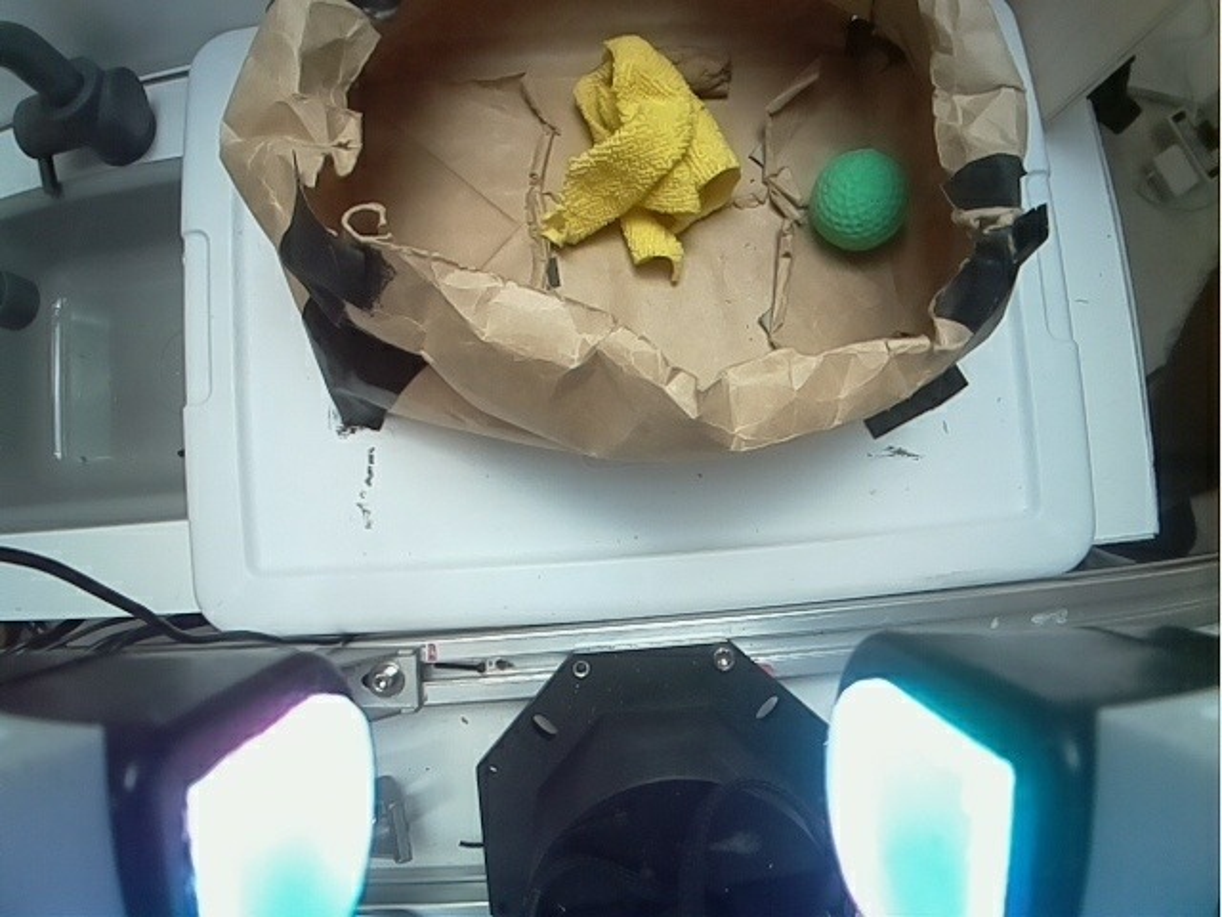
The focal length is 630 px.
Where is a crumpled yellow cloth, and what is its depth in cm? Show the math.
Position in the image: (640, 155)
Opposite edges: (627, 246), (675, 65)
Size in pixels = sqrt((675 - 627)^2 + (246 - 65)^2) = 187 px
True size ≈ 7.5 cm
Depth = focal length * true size / size in pixels = 630 * 7.5 / 187 = 25.3 cm
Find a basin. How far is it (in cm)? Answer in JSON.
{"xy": [92, 363], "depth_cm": 31.9}
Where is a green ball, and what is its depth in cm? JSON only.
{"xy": [860, 197], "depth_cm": 25.5}
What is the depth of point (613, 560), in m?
0.29
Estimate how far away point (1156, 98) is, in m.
0.30
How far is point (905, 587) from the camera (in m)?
0.29
